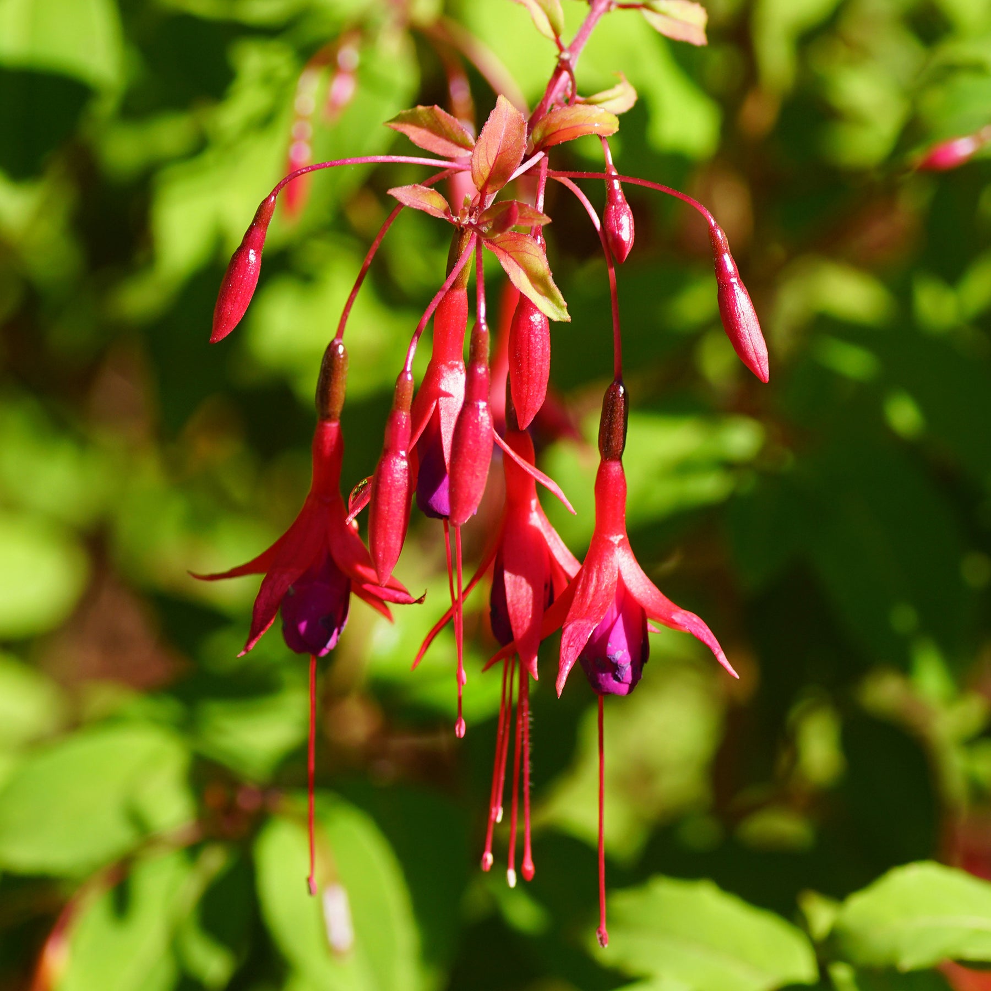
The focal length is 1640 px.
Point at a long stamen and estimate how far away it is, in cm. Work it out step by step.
Location: (602, 834)
Edge pixels: (599, 696), (604, 947)
Size in the image = √((604 - 599)² + (947 - 696)²) = 251 px
Physical size ≈ 2.9 cm
Distance from the camera = focal length × physical size / size in the image = 1640 × 2.9 / 251 = 18.9 cm
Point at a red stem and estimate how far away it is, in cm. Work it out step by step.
Location: (610, 272)
Edge pixels: (567, 178), (620, 379)
Size in the image = √((620 - 567)² + (379 - 178)²) = 208 px
Physical size ≈ 2.2 cm
Distance from the camera = focal length × physical size / size in the image = 1640 × 2.2 / 208 = 17.3 cm
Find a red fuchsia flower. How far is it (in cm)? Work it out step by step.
Location: (318, 561)
Edge pixels: (310, 890), (334, 343)
Size in the image = √((334 - 310)² + (890 - 343)²) = 548 px
Physical size ≈ 6.1 cm
Distance from the camera = focal length × physical size / size in the image = 1640 × 6.1 / 548 = 18.3 cm
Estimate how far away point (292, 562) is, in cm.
18.3
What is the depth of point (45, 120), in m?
0.24
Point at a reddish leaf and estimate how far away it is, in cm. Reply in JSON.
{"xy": [499, 148], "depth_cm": 17.2}
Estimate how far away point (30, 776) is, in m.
0.25
